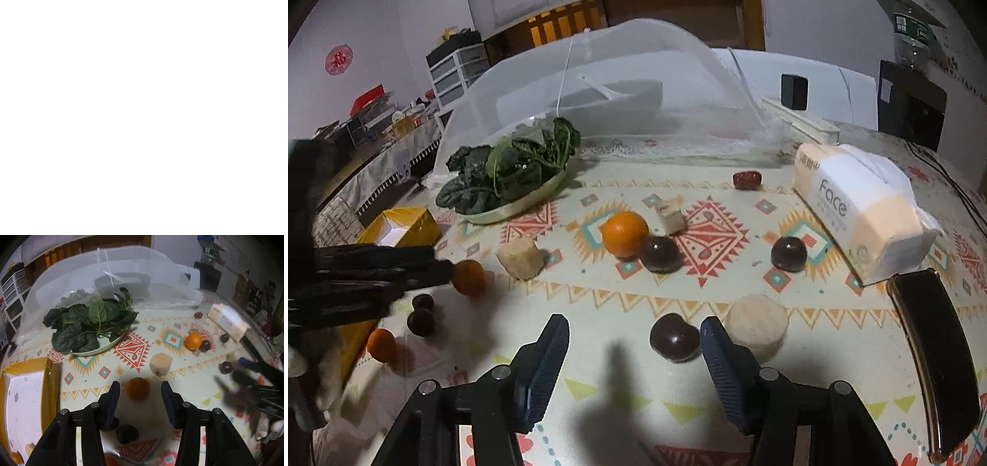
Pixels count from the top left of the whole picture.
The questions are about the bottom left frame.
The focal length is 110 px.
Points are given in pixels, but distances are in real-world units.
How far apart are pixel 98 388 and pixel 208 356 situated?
0.227 meters

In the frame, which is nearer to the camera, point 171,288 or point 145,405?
point 145,405

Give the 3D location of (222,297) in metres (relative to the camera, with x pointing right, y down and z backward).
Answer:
(0.563, -0.397, -0.517)

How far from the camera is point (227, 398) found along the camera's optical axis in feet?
0.486

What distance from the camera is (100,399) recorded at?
8.6cm

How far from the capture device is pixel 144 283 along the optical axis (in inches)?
10.15

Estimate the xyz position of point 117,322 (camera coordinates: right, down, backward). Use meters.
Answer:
(-0.040, -0.056, -0.178)

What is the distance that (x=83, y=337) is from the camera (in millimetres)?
168

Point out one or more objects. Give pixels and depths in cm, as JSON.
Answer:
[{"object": "yellow box", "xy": [51, 377], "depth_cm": 13.2}, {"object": "dark plum", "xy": [127, 434], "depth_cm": 10.4}, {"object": "orange", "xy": [137, 388], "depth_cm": 13.8}, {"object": "patterned tablecloth", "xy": [191, 391], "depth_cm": 16.0}]

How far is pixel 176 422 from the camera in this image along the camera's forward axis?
0.200 feet

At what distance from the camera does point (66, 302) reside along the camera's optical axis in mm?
305

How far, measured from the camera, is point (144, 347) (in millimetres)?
212

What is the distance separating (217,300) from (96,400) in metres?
0.706

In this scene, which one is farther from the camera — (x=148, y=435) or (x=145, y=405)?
(x=145, y=405)

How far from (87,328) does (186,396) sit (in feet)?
0.671

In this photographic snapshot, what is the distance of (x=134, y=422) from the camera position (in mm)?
130

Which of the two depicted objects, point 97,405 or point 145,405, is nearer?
point 97,405

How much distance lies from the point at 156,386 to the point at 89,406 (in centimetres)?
11.3
